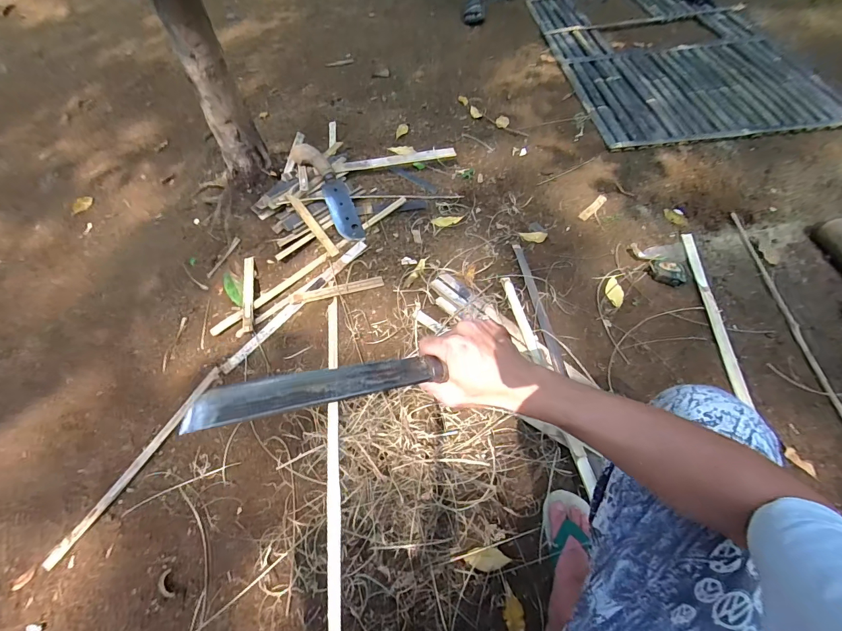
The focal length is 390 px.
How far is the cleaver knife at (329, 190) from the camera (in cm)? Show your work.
Edges: (299, 143), (363, 239)
Real size parallel to the image plane ≈ 34.2 cm
Size in pixels = √((363 − 299)² + (239 − 143)²) = 115 px
Distance = focal length × real size ÷ size in pixels = 390 × 34.2 ÷ 115 = 116.0 cm
